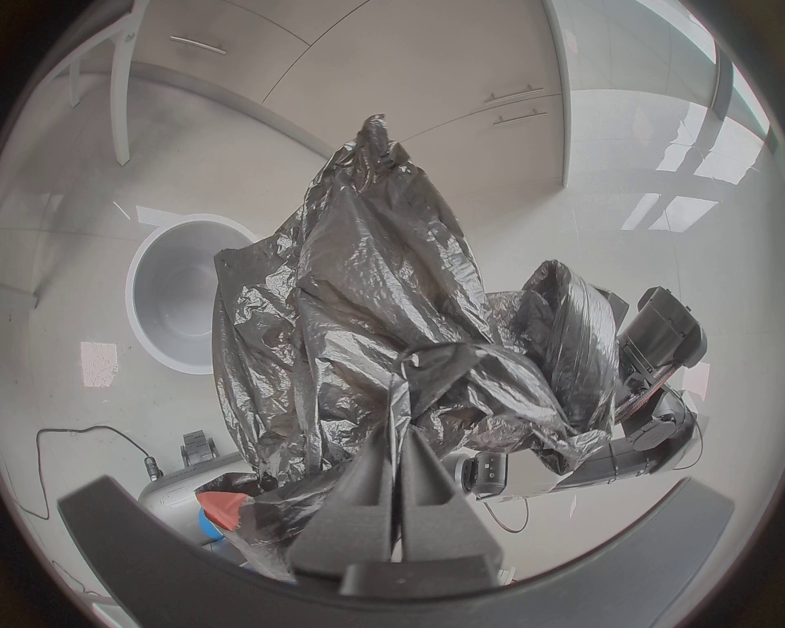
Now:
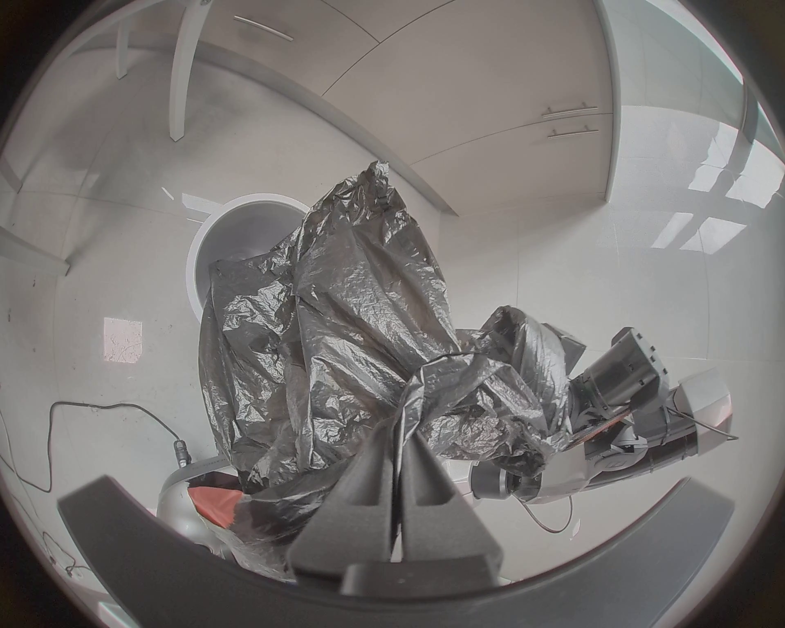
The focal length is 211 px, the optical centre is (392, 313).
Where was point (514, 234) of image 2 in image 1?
[471, 226]
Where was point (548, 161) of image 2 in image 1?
[499, 149]
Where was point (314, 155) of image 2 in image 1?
[258, 163]
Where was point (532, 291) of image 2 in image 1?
[492, 282]
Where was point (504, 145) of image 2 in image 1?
[451, 136]
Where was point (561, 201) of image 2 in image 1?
[517, 189]
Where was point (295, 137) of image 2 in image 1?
[239, 147]
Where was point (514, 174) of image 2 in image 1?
[466, 165]
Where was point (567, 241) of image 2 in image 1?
[525, 228]
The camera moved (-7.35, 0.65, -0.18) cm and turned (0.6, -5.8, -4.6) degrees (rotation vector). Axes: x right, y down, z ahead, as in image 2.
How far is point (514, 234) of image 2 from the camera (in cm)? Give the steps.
Match in image 1: (471, 226)
Lens distortion: too large to triangulate
Depth ≈ 79.3 cm
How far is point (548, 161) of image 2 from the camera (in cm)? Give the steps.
Match in image 1: (499, 149)
Lens distortion: too large to triangulate
Depth ≈ 48.8 cm
